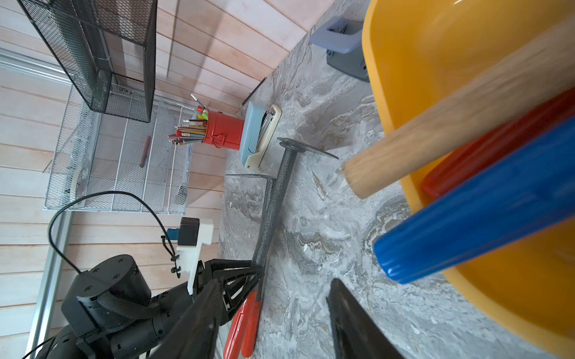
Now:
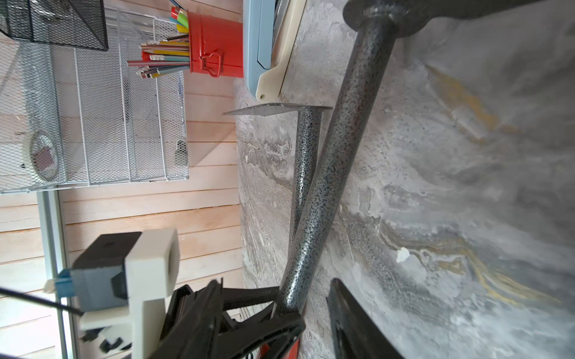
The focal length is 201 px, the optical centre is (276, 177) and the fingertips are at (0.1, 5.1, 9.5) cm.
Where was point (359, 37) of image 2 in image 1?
[284, 152]
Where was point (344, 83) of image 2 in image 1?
[280, 168]
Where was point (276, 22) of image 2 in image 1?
[260, 132]
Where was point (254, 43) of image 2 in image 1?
[248, 139]
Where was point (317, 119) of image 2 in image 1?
[275, 184]
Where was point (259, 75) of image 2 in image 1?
[248, 155]
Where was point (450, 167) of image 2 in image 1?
[317, 208]
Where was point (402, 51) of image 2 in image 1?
[306, 164]
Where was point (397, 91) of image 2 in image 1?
[305, 178]
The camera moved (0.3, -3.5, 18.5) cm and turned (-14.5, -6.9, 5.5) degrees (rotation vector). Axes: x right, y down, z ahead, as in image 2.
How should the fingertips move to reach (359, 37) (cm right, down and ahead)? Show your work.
Match in image 1: (284, 152)
Lens distortion: small, but non-square pixels can throw off triangulation
Depth ≈ 10.6 cm
Right of the camera ≈ 4.4 cm
Down from the camera ≈ -6.9 cm
Offset = (right, down, depth) - fingertips = (4.4, -6.9, 10.6) - (0.1, 5.1, 9.5) = (4.3, -12.0, 1.1) cm
Would closing now pinch that exact spot? no
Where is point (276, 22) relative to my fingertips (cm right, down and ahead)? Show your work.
Match in image 1: (260, 132)
Lens distortion: small
Corrected for the turn = (260, 132) rotated by (14.5, 6.9, -5.5) degrees = (277, 75)
Disparity in y = 75 - 22 = 53 px
Pixels from centre = 75 - 177 = -102 px
Depth = (focal length × move down - pixels from centre × move ahead) / disparity = (201 × (-3.5) - (-102) × 18.5) / 53 = (-703.5 - (-1887)) / 53 = 1183.5 / 53 = 22.3 cm
Right of the camera ≈ 0.1 cm
Down from the camera ≈ -16.1 cm
Offset = (right, down, depth) - fingertips = (0.1, -16.1, 22.3) - (0.1, 5.1, 9.5) = (0.0, -21.2, 12.8) cm
Would closing now pinch that exact spot? no
